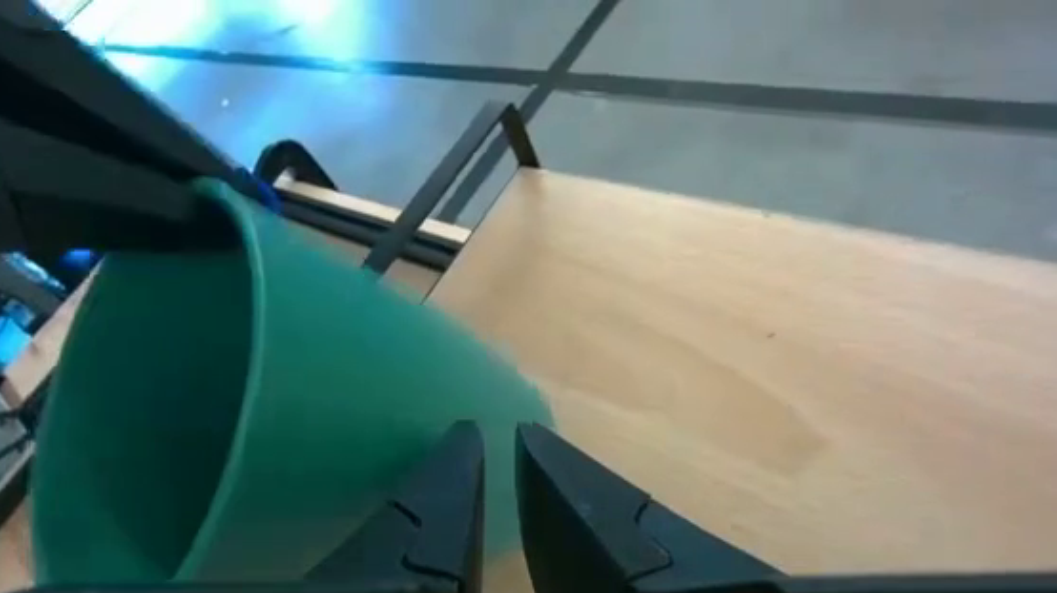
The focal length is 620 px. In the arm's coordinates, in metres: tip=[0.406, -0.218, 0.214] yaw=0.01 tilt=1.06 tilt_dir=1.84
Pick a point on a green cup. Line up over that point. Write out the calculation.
Green cup: at (262, 382)
Where the gripper would land: (610, 565)
Offset right in the image ≈ -0.021 m
Offset up in the image ≈ -0.005 m (measured parallel to the ground, though from here the point appears above the landing spot)
Image right, in the arm's axes = (cos(yaw), sin(yaw)) = (cos(0.01), sin(0.01)) = (1.000, 0.010)
Image up, in the arm's axes = (-sin(yaw), cos(yaw)) = (-0.010, 1.000)
Move = offset right × image right + offset up × image up = -0.021 × (1.000, 0.010) + (-0.005) × (-0.010, 1.000) = (-0.021, -0.005) m
New position = tip + move = (0.406, -0.218) + (-0.021, -0.005) = (0.385, -0.223) m
Distance to move = √((-0.021)² + (-0.005)²) = 0.022 m
Lined up before the move (within 0.02 m)? 0.022 ≥ 0.02, so no
